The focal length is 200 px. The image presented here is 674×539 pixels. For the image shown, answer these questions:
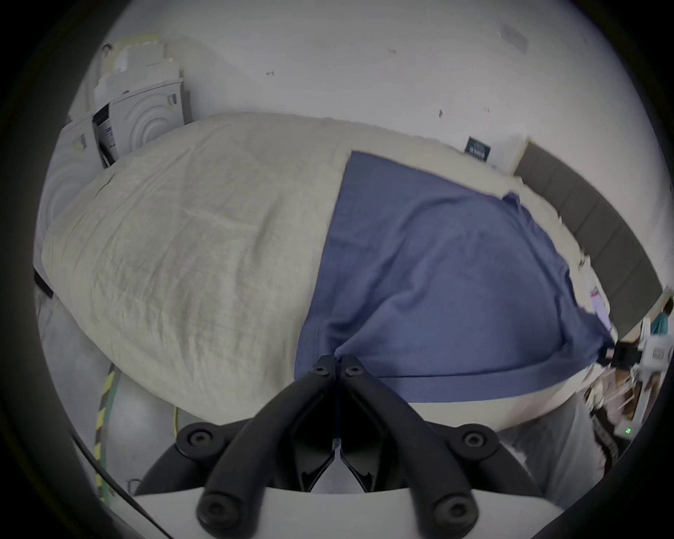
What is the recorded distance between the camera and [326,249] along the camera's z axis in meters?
0.22

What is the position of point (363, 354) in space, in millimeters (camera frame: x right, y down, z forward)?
(21, 70, 154)

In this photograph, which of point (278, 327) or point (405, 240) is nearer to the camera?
point (278, 327)

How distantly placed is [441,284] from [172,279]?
11.86 inches

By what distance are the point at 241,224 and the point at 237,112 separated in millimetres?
1210

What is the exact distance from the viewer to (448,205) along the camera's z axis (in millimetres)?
331

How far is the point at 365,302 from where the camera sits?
7.22 inches

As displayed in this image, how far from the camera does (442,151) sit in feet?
2.21

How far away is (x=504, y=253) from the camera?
27.8cm

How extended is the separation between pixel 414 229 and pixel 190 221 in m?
0.31

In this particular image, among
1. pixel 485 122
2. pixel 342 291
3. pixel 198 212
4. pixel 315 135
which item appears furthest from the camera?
pixel 485 122

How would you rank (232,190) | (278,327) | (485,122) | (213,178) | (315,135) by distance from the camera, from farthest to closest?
(485,122) → (315,135) → (213,178) → (232,190) → (278,327)

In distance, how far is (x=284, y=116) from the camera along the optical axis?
746 mm

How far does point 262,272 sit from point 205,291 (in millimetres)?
61

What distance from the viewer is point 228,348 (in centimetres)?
14.1

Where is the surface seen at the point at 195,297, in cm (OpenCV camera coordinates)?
(-13.8, 2.6, 16.0)

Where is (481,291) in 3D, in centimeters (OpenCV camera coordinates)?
(18.9, 2.8, 21.8)

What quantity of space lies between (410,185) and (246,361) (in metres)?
0.39

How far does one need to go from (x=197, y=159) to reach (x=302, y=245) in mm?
399

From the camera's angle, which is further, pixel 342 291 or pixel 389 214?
pixel 389 214

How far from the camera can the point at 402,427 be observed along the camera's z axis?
50 mm

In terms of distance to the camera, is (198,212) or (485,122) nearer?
(198,212)

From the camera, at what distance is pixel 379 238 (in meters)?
0.24
